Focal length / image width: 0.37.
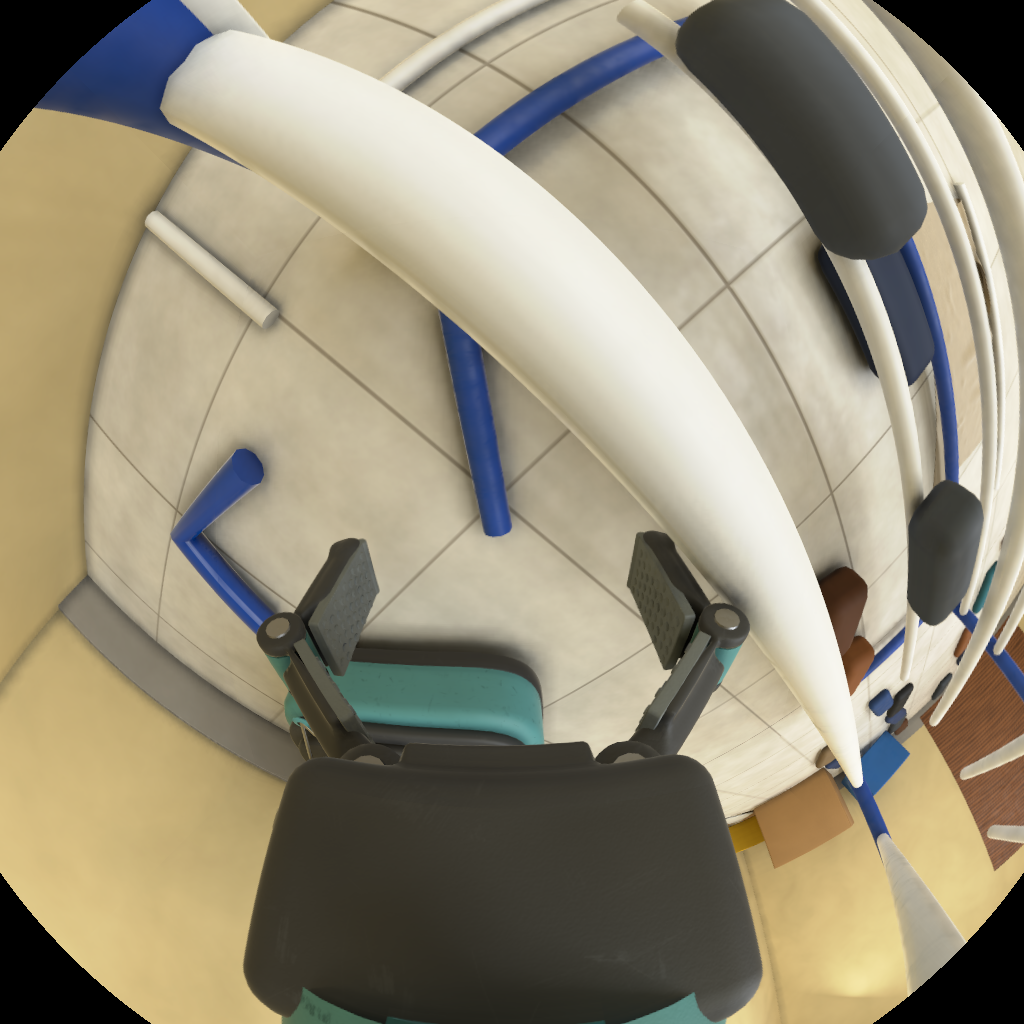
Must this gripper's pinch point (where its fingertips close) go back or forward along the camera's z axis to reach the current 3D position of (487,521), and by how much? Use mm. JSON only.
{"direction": "forward", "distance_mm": 275}

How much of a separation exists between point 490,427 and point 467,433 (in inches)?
0.92

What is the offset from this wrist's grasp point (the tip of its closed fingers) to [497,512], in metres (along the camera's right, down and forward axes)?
(-0.012, -0.018, 0.268)

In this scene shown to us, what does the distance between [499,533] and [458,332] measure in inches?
8.48

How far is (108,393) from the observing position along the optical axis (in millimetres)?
324

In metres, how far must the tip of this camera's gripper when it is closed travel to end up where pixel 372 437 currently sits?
0.31

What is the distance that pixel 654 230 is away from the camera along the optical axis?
288 millimetres

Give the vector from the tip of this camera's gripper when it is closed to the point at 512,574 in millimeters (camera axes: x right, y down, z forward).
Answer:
(5, 62, 350)

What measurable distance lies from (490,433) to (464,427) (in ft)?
0.09

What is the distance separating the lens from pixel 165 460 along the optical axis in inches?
15.25

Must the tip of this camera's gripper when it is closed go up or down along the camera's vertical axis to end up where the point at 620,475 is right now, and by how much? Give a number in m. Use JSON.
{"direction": "up", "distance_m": 0.026}

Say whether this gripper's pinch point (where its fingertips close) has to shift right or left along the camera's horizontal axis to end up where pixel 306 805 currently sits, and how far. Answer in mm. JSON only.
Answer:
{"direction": "left", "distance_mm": 26}

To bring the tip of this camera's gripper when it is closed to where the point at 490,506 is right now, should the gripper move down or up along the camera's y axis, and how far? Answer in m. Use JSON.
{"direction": "up", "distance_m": 0.024}

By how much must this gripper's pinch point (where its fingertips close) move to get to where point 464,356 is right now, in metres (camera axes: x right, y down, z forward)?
(-0.040, -0.161, 0.189)

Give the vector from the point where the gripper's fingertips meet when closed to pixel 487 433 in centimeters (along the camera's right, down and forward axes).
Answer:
(-2.0, -9.5, 22.9)

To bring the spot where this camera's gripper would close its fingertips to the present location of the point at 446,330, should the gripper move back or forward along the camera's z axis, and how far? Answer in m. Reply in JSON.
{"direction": "forward", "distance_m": 0.180}

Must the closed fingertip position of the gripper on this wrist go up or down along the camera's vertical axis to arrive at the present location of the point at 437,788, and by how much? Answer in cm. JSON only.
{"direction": "down", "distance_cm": 2.2}

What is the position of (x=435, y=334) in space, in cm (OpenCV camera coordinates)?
(-7.6, -17.6, 34.2)

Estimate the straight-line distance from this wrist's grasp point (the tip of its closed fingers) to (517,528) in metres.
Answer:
0.32

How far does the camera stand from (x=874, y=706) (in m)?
0.85
